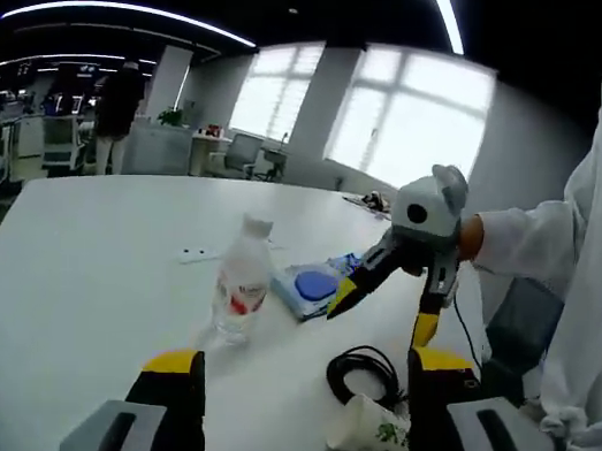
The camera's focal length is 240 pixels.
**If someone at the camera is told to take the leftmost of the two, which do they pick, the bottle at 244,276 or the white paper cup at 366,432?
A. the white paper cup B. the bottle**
B

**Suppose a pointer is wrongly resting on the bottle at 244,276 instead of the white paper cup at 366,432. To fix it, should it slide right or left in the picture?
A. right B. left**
A

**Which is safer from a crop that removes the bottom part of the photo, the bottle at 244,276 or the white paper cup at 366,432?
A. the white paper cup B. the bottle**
B

